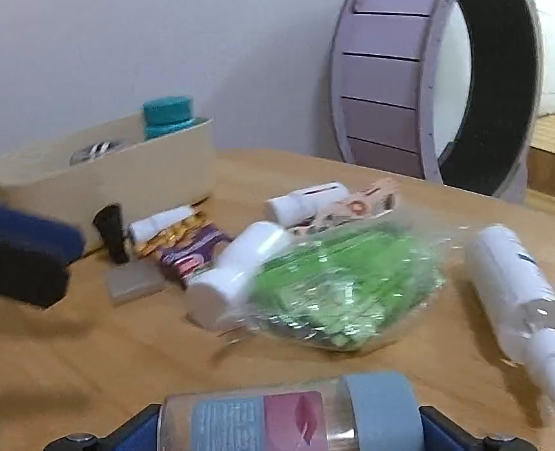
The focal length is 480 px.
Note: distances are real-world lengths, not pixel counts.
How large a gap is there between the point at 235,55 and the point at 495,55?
97.4 cm

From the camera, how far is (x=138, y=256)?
33.1 centimetres

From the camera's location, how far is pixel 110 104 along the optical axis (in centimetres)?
96.2

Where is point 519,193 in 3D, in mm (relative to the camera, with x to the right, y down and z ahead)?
(860, -136, 1577)

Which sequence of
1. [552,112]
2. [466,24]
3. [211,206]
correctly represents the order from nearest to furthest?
1. [211,206]
2. [466,24]
3. [552,112]

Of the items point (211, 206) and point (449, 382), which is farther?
point (211, 206)

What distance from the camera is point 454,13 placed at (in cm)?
151.5

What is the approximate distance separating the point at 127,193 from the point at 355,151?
988mm

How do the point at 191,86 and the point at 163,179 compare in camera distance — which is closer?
the point at 163,179

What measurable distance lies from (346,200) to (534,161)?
194.1 cm

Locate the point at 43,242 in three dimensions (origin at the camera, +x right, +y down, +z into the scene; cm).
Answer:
(-10.5, 0.5, 20.0)

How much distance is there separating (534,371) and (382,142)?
103.6 centimetres

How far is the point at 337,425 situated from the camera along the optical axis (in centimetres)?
12.6

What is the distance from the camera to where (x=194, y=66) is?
41.91 inches

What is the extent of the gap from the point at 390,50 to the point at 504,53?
0.71 m

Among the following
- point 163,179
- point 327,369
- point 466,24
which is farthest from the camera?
point 466,24

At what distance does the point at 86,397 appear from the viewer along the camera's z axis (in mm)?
208

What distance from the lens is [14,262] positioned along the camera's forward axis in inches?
5.32

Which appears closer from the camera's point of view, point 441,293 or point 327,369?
point 327,369

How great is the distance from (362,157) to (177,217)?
3.242 ft

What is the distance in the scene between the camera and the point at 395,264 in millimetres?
256

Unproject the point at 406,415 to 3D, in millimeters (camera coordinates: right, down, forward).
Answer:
(36, 52, 124)

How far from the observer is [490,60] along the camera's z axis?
5.090 ft
